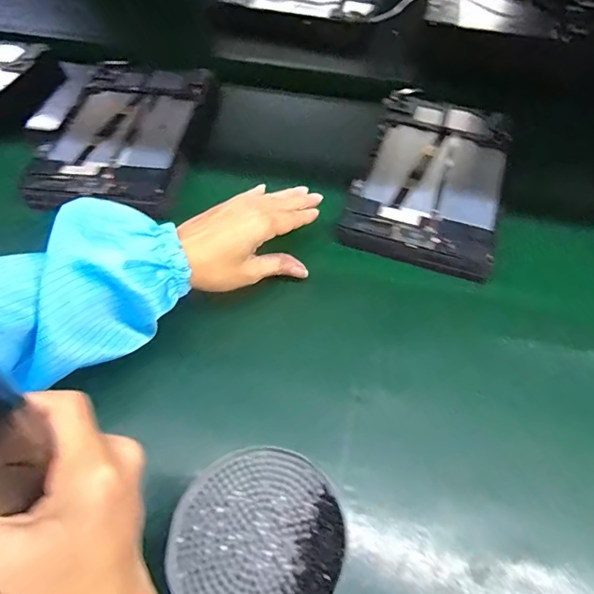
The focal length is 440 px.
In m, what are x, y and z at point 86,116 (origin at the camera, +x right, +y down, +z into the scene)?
(-0.244, -0.212, 0.525)

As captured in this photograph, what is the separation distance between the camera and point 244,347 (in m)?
0.410

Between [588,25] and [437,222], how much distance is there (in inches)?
17.17

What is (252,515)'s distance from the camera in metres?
0.310

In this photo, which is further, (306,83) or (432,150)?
(306,83)

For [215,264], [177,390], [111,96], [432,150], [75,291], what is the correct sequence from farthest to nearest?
1. [111,96]
2. [432,150]
3. [177,390]
4. [215,264]
5. [75,291]

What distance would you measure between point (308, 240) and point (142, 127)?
248mm

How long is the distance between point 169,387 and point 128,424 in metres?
0.041

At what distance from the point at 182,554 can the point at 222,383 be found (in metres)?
0.137

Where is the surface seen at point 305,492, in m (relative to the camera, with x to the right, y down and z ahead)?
(0.007, 0.136, 0.313)

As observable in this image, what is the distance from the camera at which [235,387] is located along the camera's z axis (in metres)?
0.401

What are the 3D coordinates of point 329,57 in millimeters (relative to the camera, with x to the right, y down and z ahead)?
(51, -375, 677)

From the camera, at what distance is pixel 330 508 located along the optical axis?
0.304 metres

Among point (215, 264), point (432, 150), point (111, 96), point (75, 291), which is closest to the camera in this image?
point (75, 291)

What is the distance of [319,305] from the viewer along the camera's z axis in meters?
0.418

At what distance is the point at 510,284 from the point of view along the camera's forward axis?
0.407 metres

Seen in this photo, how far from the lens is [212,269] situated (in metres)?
0.349

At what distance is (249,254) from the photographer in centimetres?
36.1

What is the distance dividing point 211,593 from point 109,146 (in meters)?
0.435

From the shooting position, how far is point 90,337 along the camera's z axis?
0.318 meters

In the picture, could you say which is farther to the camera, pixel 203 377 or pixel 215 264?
pixel 203 377

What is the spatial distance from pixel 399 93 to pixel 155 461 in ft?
1.578
